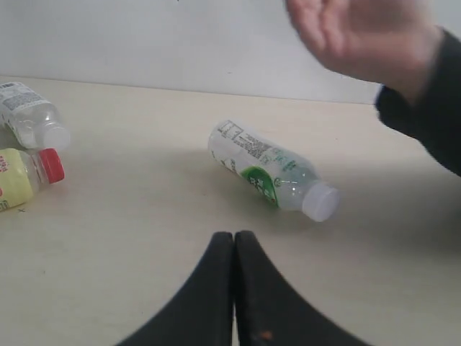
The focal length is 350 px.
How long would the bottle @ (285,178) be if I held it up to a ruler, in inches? Estimated 6.9 inches.
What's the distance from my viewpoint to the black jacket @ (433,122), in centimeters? Close to 30.3 centimeters.
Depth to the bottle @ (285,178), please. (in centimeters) It's roughly 35.6 centimeters from the lens.
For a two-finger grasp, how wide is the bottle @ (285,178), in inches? 2.2 inches or so.
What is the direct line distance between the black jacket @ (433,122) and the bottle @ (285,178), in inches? About 5.4 inches.
